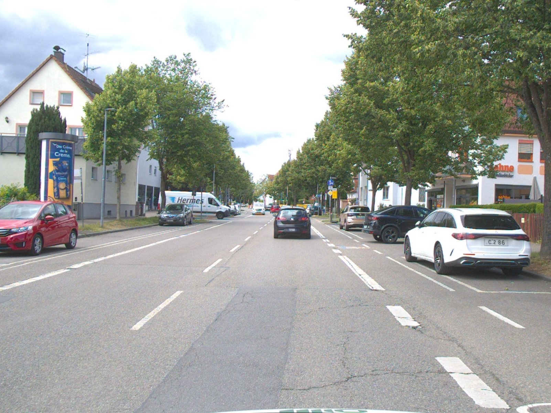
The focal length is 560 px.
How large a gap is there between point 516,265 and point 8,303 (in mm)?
9834

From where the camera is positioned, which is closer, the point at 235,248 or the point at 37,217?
the point at 37,217

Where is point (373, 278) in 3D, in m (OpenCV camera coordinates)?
(2.04, 1.43, 11.51)

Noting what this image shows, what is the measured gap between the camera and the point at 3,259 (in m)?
15.0

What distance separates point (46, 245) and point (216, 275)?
718 centimetres

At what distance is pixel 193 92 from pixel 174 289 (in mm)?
34826

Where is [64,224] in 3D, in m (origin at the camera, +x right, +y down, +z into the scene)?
(-6.71, 0.54, 17.93)

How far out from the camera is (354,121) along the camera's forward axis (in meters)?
29.2

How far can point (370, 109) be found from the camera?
2856 cm

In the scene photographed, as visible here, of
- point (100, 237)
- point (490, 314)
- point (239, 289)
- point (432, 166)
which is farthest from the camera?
point (432, 166)

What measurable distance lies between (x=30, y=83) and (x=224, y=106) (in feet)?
47.7

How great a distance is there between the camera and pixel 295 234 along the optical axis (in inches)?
984

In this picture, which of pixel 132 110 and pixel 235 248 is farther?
pixel 132 110

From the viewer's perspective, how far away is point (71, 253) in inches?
674

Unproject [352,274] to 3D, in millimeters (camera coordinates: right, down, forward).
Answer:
(1700, 1437, 12276)

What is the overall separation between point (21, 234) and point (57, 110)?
20.6 meters

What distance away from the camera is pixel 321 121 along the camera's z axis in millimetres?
72692

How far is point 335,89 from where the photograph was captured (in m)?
31.1

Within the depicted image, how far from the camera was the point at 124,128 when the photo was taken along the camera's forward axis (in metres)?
32.6

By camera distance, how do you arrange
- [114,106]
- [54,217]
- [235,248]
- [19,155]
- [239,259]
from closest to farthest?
1. [239,259]
2. [54,217]
3. [235,248]
4. [114,106]
5. [19,155]

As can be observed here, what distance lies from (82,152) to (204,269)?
89.0ft

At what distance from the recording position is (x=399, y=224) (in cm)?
2345

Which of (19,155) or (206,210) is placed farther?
(206,210)
